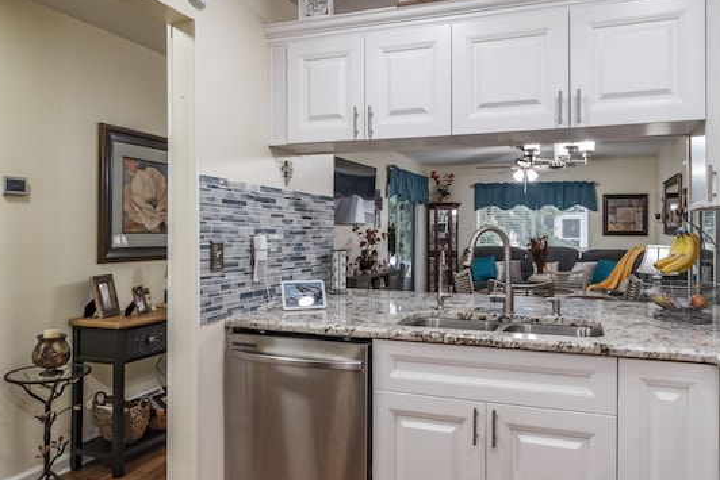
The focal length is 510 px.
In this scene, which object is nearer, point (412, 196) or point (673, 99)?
point (673, 99)

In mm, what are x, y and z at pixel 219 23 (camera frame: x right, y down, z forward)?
(-551, -857, 2060)

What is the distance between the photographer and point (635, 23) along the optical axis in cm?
176

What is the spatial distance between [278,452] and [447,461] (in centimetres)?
64

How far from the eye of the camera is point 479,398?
1649mm

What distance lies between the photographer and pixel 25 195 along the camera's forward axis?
2569mm

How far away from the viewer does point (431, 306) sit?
7.65 feet

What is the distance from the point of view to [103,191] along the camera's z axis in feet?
9.54

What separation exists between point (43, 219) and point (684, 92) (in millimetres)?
2886

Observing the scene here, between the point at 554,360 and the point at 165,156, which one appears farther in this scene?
the point at 165,156

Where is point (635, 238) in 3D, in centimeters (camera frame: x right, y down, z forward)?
(391, -2, 704)

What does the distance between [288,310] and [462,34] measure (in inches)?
52.7

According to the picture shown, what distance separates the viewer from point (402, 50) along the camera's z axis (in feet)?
6.89

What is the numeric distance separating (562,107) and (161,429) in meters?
2.67

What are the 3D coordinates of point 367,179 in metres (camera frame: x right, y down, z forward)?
(0.09, -0.68, 5.68)

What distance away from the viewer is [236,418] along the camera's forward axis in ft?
6.67

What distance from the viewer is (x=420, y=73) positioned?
208cm

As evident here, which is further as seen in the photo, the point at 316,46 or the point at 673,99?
the point at 316,46

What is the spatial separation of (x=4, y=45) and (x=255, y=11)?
1223 mm

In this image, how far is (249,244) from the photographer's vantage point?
221 cm

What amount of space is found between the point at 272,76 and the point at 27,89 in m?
1.25

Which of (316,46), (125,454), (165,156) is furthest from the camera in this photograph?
(165,156)

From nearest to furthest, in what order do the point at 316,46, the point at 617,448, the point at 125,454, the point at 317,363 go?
the point at 617,448 < the point at 317,363 < the point at 316,46 < the point at 125,454
